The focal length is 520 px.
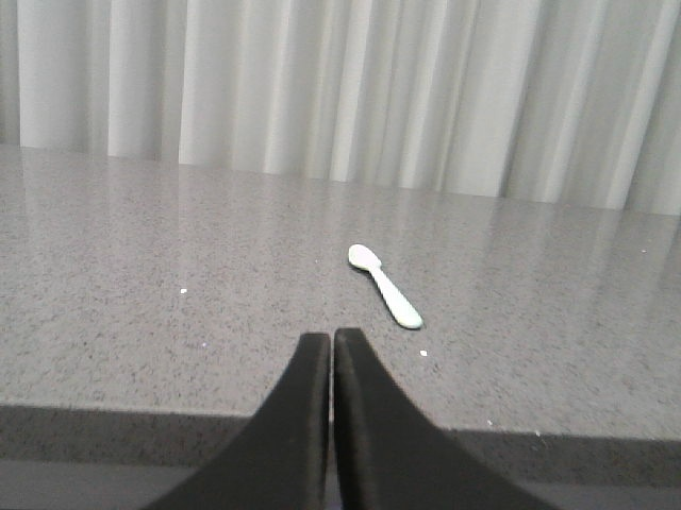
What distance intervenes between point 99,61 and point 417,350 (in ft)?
2.462

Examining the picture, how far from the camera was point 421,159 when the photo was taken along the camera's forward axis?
3.033 ft

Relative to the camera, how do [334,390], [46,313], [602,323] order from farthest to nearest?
[602,323] > [46,313] > [334,390]

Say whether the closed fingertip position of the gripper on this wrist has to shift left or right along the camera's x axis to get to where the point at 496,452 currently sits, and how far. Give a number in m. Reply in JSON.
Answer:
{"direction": "right", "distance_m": 0.100}

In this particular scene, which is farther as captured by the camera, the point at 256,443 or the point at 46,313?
the point at 46,313

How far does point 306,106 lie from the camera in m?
0.906

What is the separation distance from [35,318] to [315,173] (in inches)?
24.40

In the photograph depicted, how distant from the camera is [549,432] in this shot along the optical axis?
32.2cm

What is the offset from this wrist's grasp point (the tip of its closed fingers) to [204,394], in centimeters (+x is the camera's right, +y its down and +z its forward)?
(-7.4, 6.6, 19.4)

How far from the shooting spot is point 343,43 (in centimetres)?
87.0

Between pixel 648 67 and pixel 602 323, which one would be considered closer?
pixel 602 323

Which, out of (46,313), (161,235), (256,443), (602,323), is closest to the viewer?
(256,443)

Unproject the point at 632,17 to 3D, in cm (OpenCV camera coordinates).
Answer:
(50.7, -36.1, 89.1)

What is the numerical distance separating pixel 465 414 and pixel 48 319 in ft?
0.944

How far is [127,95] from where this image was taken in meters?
0.862

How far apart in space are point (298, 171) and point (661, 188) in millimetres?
673

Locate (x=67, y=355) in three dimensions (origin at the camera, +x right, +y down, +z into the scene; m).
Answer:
(-0.164, 0.077, 0.334)

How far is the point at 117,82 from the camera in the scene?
0.846 metres

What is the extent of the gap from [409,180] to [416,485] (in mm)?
886

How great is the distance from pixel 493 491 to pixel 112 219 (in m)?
0.584

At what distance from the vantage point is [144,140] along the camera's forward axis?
2.969 feet

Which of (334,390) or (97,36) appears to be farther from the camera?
(97,36)

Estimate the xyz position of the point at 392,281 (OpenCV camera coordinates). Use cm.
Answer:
(6.1, 4.8, 51.4)

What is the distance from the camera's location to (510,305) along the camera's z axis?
49.1 centimetres

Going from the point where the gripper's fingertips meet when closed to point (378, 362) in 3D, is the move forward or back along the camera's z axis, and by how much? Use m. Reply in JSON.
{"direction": "back", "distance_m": 0.022}

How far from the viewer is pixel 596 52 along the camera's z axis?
0.885 metres

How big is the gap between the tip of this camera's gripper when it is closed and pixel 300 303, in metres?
0.324
